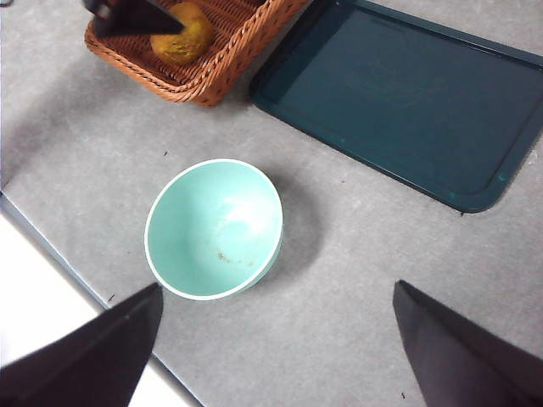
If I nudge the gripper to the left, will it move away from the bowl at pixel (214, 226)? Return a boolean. False
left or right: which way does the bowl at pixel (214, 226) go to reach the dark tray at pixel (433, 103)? Right
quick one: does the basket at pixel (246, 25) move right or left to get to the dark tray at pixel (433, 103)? Right
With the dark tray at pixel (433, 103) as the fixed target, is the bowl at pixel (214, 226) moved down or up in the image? Up
